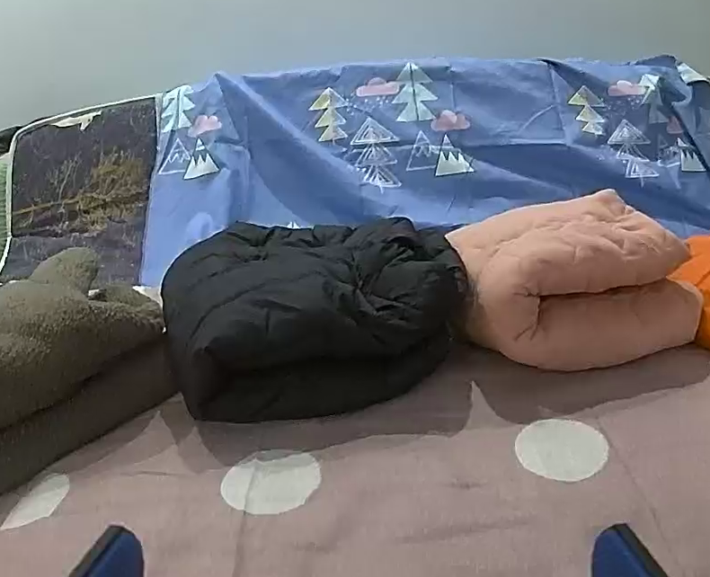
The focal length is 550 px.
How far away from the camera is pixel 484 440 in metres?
0.374

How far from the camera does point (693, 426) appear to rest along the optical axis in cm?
35.1

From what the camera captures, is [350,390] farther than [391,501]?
Yes

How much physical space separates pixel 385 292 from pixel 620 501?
24.1cm

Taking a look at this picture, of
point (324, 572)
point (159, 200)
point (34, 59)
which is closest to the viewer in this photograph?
point (324, 572)

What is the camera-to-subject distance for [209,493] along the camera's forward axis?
0.344 metres

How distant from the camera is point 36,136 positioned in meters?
1.287

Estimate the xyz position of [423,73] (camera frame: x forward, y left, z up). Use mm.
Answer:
(1208, -154, 502)

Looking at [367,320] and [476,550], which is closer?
[476,550]

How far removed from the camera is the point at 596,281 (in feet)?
1.403

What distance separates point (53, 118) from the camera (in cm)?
128.9

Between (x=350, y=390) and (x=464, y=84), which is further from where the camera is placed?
(x=464, y=84)

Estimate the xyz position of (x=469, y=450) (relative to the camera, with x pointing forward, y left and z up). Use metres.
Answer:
(0.366, -0.080, -0.111)

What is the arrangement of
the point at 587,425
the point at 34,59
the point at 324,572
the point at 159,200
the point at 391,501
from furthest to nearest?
the point at 34,59, the point at 159,200, the point at 587,425, the point at 391,501, the point at 324,572

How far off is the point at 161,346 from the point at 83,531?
19.2 cm

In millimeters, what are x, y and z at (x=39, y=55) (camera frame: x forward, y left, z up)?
(1379, 941, 745)

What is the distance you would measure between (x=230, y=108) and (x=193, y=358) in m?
0.987

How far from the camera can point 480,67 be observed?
119.9 centimetres

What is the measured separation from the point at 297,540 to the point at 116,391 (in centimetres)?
23.6

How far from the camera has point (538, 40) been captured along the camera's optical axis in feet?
4.319

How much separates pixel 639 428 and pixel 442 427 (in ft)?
0.493

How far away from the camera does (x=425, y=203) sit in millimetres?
1161

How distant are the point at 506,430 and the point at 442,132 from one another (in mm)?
921
